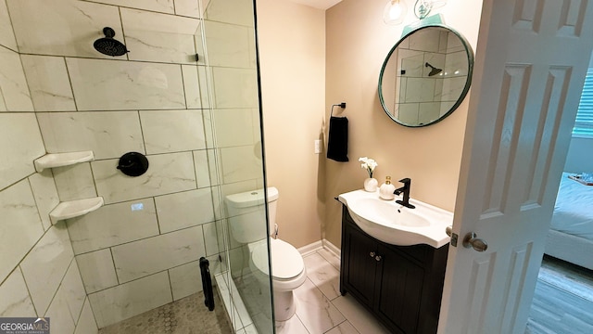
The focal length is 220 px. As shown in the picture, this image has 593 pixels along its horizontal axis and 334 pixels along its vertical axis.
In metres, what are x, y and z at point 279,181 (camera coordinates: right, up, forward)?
(-0.16, -0.13, 2.08)

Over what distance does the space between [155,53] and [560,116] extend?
2.04 m

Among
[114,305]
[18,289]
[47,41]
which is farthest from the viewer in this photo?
[114,305]

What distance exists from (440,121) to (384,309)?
124 centimetres

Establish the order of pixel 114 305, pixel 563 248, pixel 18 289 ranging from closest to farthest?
pixel 18 289, pixel 114 305, pixel 563 248

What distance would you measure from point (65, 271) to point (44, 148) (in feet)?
2.15

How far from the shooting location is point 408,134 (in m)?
1.53

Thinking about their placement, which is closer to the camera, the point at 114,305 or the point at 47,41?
the point at 47,41

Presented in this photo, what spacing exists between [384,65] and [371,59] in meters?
0.15

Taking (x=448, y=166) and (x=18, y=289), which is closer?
(x=18, y=289)

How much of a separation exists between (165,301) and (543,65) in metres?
2.45

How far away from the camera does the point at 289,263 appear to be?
1569 mm

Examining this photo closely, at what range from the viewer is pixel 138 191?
4.76ft

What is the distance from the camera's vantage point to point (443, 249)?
115 centimetres

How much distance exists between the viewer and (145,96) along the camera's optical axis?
138 cm

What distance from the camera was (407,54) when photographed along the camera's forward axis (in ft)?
4.82

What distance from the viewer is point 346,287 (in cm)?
179

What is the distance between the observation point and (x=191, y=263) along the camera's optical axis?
1688 mm

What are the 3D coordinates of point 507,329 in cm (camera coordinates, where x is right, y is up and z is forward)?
(108, -83, 115)

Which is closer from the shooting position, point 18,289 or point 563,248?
point 18,289

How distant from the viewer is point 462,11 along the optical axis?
1.18 metres

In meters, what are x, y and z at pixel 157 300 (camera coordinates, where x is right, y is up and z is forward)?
(-1.00, -0.95, 1.60)

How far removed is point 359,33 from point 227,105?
1.22m
